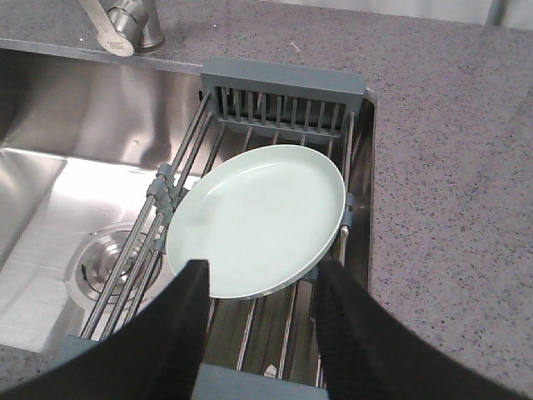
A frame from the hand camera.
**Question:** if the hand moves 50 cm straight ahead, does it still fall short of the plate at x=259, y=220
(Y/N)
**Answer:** N

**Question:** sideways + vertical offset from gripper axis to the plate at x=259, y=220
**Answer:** left by 0.4 cm / down by 9.8 cm

